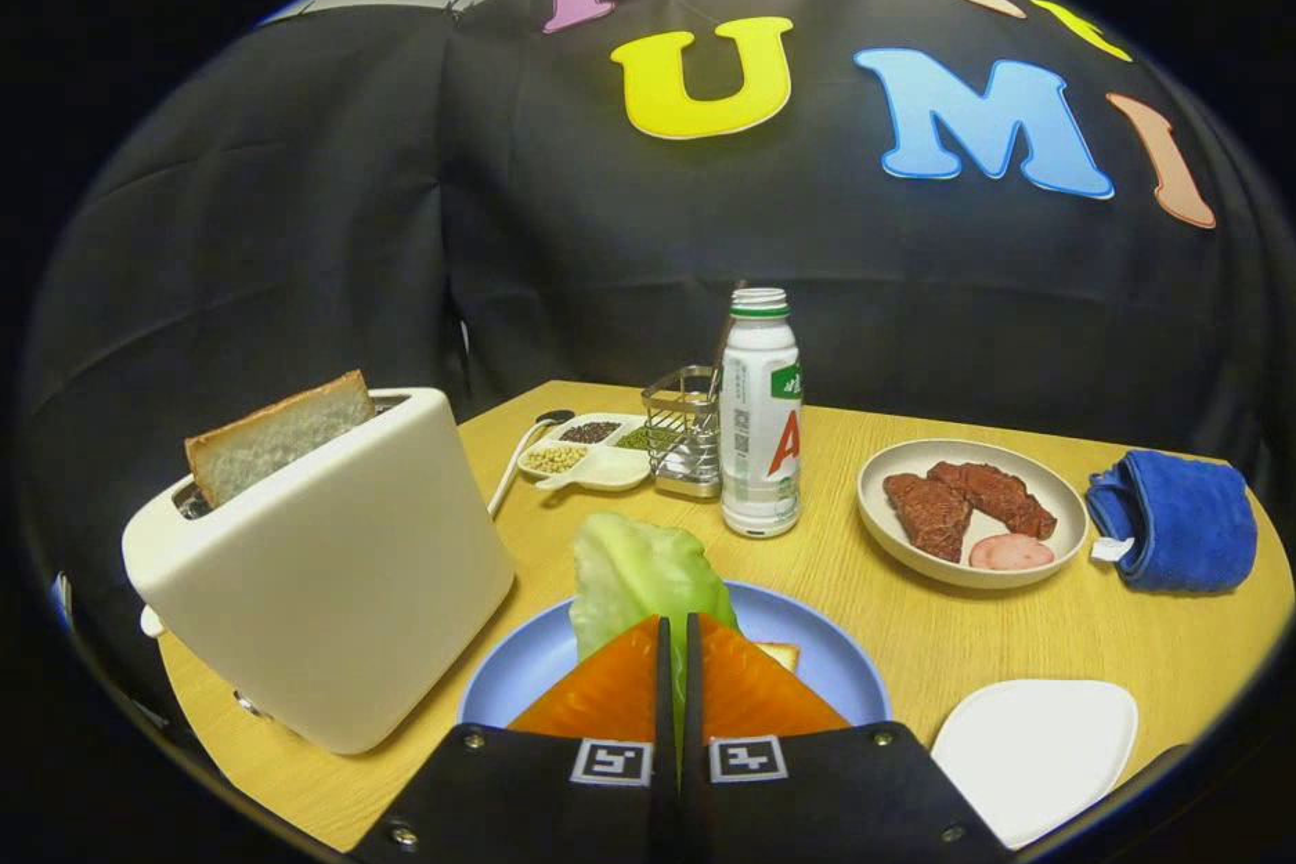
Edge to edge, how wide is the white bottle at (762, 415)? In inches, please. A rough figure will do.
roughly 2 inches

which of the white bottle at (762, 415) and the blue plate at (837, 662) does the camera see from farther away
the white bottle

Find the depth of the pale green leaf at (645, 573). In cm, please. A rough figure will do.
roughly 16 centimeters

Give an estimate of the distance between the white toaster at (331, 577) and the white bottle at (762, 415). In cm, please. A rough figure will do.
roughly 28 centimeters

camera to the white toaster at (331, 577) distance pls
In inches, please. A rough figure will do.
roughly 6 inches

